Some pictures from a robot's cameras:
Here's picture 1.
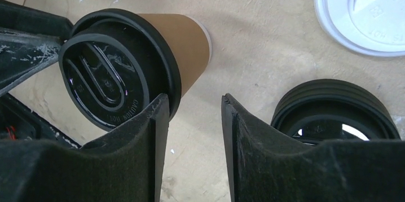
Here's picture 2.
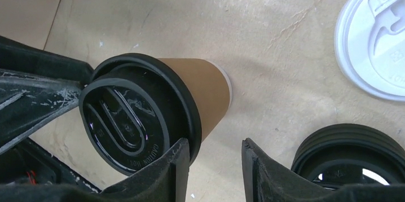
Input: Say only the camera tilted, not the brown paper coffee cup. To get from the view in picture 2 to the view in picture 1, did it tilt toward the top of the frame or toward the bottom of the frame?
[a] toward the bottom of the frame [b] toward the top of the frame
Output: a
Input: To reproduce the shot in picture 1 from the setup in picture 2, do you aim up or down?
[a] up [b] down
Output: b
